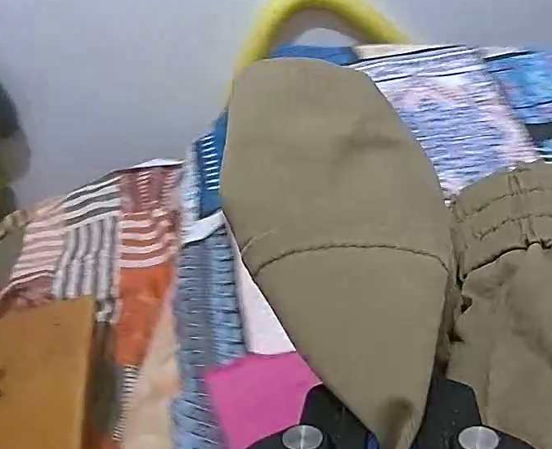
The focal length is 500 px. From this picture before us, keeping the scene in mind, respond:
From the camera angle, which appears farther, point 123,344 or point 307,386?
point 123,344

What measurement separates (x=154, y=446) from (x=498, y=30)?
1353 mm

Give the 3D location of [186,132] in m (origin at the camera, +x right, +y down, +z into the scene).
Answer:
(-0.256, -0.252, 1.382)

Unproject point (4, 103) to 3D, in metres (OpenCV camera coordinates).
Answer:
(-0.765, -0.315, 1.209)

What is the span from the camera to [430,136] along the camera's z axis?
0.470 m

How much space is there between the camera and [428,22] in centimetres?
123.7

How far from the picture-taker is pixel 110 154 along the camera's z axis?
4.591 feet

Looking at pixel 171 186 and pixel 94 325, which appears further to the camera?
pixel 171 186

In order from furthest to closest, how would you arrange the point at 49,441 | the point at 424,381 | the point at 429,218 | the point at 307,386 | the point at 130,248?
the point at 130,248 > the point at 49,441 > the point at 307,386 > the point at 429,218 > the point at 424,381

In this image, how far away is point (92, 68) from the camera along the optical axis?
124.1cm

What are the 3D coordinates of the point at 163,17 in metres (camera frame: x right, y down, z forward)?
(-0.306, -0.516, 1.186)

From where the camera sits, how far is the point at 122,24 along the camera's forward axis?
1.182 meters

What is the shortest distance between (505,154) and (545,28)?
110.6 cm

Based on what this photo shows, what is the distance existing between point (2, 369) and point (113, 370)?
14.3 cm

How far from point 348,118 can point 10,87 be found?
1400 millimetres

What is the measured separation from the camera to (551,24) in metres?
1.242

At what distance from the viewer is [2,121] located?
4.010 ft

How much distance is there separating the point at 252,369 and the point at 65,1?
3.719 feet

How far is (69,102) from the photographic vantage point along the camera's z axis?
129.1 centimetres

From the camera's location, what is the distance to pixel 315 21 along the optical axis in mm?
1203

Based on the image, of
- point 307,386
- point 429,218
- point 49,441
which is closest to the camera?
point 429,218

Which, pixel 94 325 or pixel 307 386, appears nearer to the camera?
pixel 307 386

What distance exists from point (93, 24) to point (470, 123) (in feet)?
3.463
